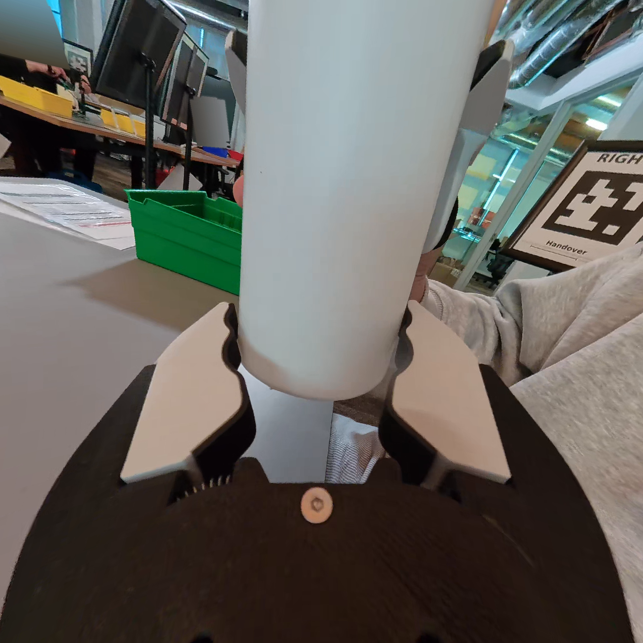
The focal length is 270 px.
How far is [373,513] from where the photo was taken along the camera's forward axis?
4.9cm

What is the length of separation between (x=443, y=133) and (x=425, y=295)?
204mm

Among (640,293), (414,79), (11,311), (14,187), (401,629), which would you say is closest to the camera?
(401,629)

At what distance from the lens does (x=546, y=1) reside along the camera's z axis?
76.27 inches

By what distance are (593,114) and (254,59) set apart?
15.684ft

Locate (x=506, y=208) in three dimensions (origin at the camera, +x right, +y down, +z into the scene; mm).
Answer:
(2316, -1411, 3377)

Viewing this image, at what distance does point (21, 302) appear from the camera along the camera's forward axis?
11.00 inches

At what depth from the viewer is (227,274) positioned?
422 mm

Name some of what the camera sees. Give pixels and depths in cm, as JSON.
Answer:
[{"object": "white bottle", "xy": [330, 195], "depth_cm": 7.6}]

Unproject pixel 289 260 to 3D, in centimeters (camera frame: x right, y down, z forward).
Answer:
(-1.0, -1.9, 8.5)

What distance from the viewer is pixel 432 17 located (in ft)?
0.20

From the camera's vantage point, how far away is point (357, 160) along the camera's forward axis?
73 millimetres

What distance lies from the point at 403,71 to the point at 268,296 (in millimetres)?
70

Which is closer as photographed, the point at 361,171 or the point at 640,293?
the point at 361,171

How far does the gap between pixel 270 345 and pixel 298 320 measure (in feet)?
0.05

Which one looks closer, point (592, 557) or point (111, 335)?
point (592, 557)

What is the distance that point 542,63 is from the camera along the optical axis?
105.44 inches

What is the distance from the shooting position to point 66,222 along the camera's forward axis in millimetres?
467
